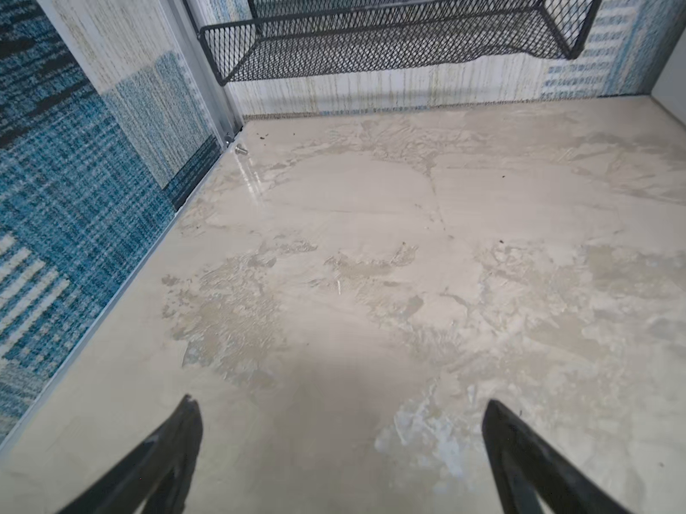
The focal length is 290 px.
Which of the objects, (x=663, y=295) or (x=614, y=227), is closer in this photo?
(x=663, y=295)

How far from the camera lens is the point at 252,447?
0.160 m

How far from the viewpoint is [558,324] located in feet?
0.584

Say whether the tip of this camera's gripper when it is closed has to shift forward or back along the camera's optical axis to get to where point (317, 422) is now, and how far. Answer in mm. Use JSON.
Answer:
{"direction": "forward", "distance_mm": 68}

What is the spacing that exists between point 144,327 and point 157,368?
39mm

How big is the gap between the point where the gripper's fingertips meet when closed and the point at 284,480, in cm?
8.4

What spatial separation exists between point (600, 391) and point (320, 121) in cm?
37.4

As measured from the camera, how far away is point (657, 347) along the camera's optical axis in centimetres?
16.3

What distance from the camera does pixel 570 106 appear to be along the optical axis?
32.6cm

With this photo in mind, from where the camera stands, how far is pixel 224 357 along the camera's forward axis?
0.195 meters

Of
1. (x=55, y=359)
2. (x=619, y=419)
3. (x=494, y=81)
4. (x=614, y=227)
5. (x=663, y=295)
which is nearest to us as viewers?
(x=619, y=419)

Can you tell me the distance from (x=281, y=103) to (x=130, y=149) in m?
0.203

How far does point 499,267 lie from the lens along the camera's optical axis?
209 mm

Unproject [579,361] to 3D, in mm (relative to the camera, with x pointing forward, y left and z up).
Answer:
(164, -132, -54)

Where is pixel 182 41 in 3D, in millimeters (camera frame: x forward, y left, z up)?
(365, 209, 263)

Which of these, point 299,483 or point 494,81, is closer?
point 299,483

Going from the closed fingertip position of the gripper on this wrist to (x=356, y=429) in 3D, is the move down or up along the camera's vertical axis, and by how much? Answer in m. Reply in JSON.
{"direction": "down", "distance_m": 0.039}

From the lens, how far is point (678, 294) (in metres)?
0.179

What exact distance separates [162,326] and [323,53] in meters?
0.334

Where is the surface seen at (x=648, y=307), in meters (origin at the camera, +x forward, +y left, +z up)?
(0.177, -0.186, -0.028)

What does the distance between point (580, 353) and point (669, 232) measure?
125 millimetres

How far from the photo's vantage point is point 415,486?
14.1 cm

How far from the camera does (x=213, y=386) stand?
18.4 cm

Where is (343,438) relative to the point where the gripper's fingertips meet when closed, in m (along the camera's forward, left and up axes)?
(0.061, -0.002, -0.043)

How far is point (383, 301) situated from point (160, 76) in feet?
1.227

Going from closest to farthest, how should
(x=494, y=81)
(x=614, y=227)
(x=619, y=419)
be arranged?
(x=619, y=419), (x=614, y=227), (x=494, y=81)

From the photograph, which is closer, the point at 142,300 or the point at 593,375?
the point at 593,375
